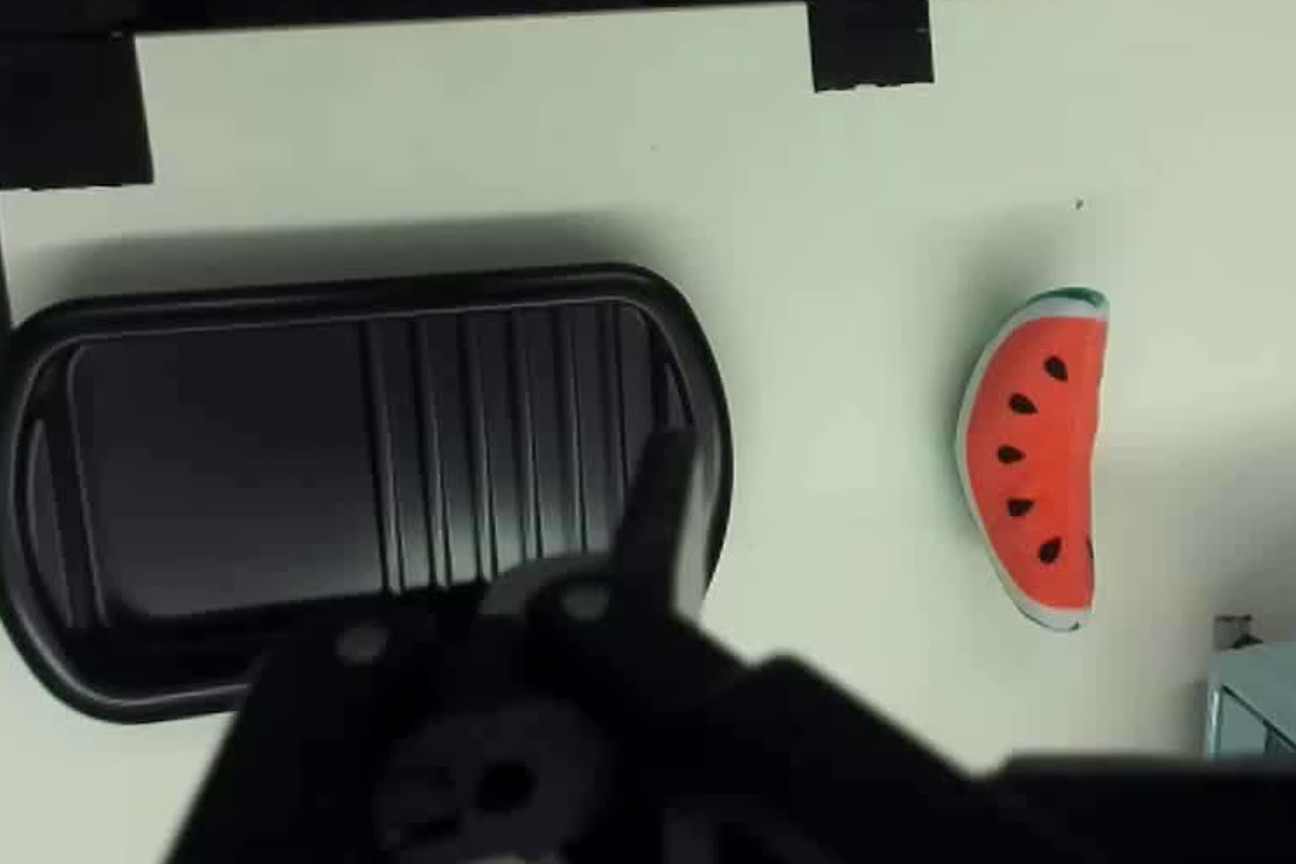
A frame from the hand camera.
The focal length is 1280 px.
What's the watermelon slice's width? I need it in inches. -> 2.1 inches.
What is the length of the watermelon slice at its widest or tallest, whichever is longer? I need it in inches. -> 4.9 inches.
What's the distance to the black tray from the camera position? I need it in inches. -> 18.5 inches.
